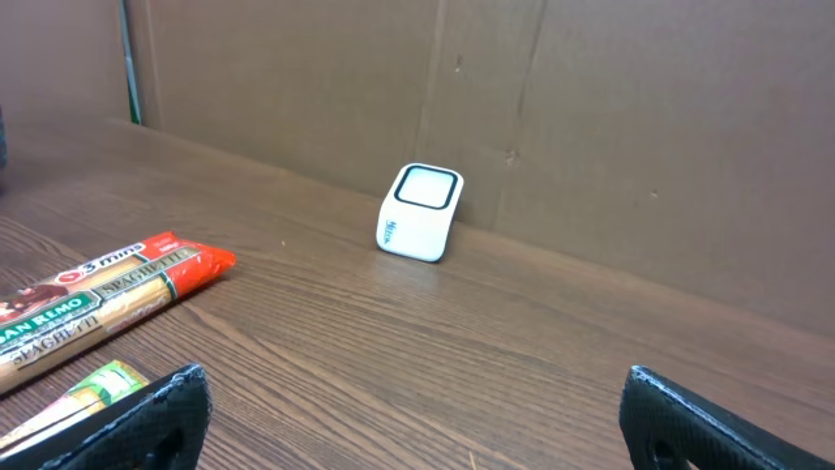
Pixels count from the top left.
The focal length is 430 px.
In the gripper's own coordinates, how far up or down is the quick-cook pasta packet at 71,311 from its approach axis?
4.6 in down
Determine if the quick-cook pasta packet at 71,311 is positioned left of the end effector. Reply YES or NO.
YES
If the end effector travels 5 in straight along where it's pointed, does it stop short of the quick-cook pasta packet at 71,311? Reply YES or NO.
YES
